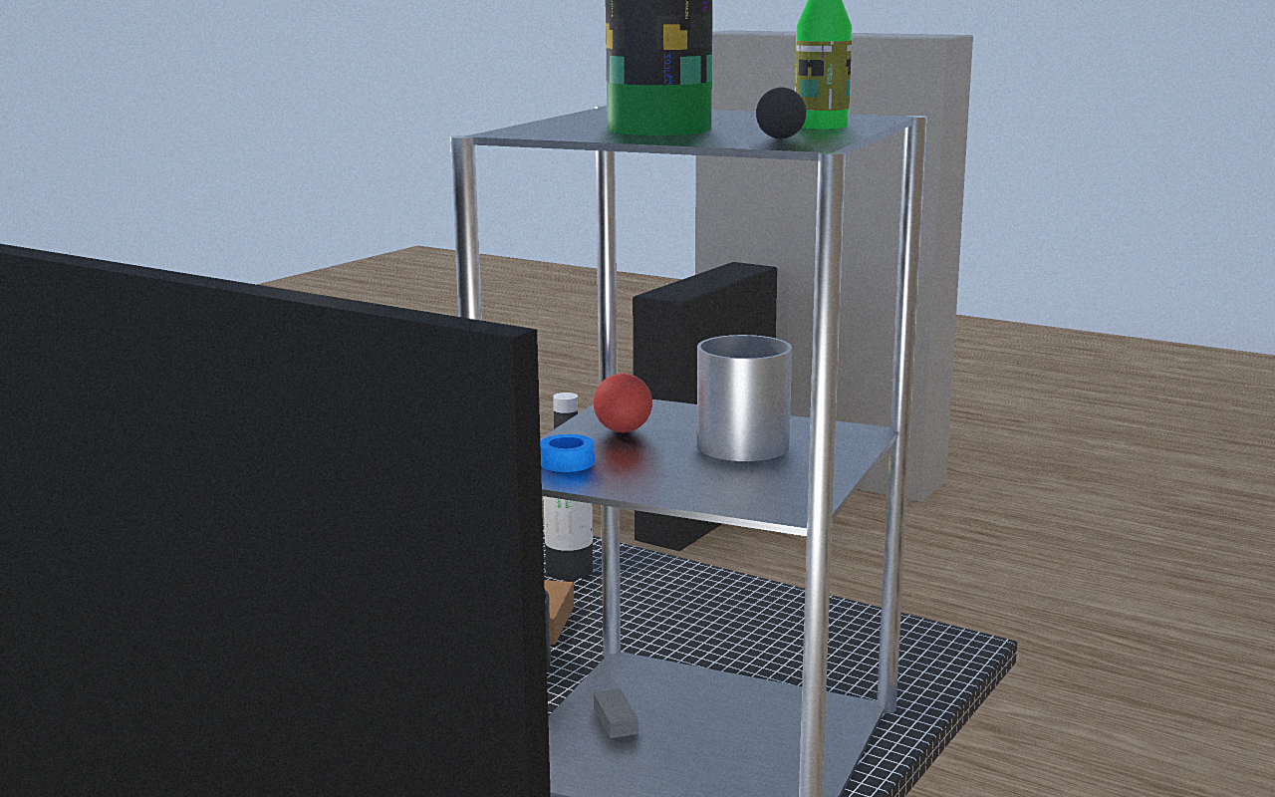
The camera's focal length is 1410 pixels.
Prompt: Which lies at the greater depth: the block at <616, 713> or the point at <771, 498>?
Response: the block at <616, 713>

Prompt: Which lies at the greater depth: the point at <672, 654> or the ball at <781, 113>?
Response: the point at <672, 654>

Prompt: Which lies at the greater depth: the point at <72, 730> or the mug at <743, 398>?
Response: the mug at <743, 398>

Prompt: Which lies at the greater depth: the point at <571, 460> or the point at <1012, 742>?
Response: the point at <1012, 742>

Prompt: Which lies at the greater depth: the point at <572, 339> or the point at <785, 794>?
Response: the point at <572, 339>

